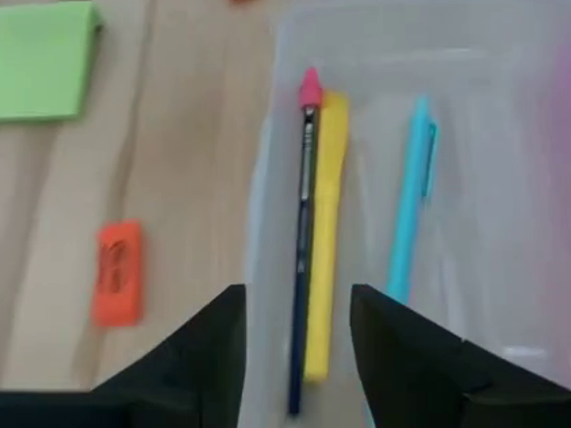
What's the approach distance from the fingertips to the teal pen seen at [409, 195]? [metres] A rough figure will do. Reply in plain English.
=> For the fingertips to be even with the teal pen seen at [409, 195], the arm must advance 0.09 metres.
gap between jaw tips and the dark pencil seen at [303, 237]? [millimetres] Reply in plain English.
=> Straight-line range from the fingertips to the dark pencil seen at [303, 237]: 87 millimetres.
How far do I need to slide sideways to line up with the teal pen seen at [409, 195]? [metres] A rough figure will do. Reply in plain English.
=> In the left-right direction, the teal pen seen at [409, 195] is displaced from the claw by 0.06 metres right.
